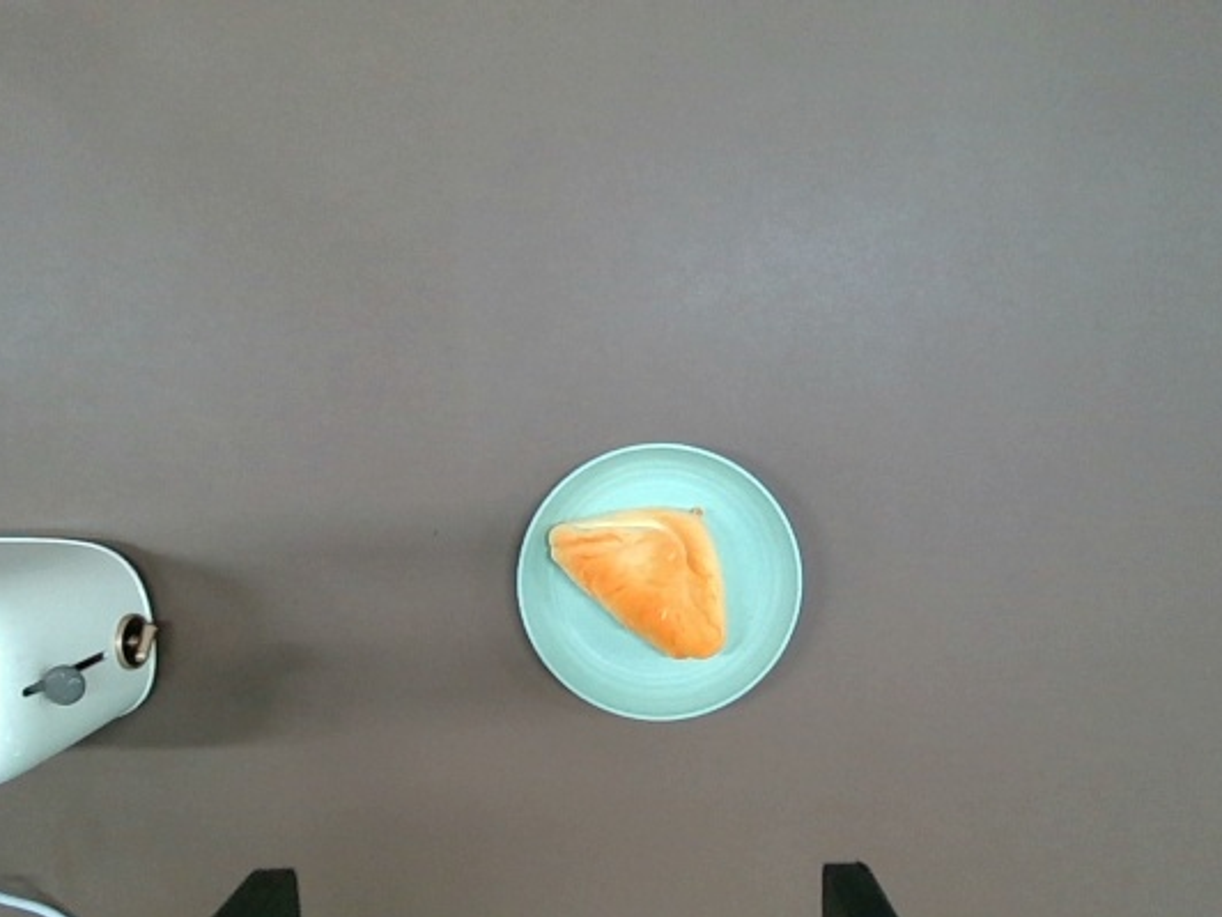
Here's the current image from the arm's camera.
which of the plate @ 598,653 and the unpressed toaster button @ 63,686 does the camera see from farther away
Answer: the plate
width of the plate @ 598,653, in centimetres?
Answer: 19.8 cm
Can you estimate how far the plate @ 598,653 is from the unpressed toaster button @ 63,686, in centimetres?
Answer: 33.9 cm
